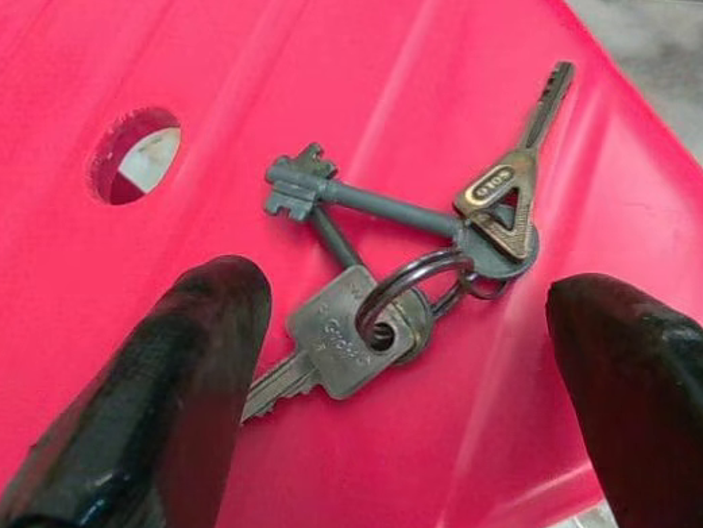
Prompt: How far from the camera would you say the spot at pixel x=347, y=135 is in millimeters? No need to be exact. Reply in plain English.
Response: The spot at pixel x=347, y=135 has a depth from the camera of 136 mm.

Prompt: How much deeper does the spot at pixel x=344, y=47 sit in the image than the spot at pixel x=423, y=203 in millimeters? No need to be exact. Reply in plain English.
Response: Seen from the camera, the spot at pixel x=344, y=47 lies further off than the spot at pixel x=423, y=203 by about 24 mm.

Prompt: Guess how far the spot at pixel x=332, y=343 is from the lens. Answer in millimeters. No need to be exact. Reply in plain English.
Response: Looking through the camera, the spot at pixel x=332, y=343 is about 105 mm away.

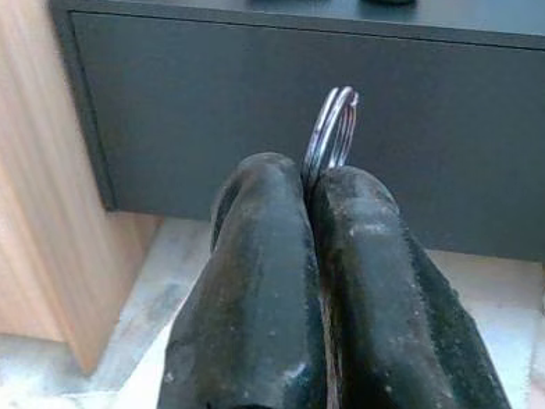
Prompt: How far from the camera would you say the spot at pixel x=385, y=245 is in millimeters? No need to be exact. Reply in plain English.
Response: The spot at pixel x=385, y=245 has a depth from the camera of 67 mm.

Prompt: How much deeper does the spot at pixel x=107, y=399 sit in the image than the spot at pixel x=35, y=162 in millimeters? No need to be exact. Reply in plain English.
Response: Seen from the camera, the spot at pixel x=107, y=399 lies further off than the spot at pixel x=35, y=162 by about 205 mm.

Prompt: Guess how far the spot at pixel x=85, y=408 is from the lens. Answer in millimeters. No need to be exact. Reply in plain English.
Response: Looking through the camera, the spot at pixel x=85, y=408 is about 864 mm away.

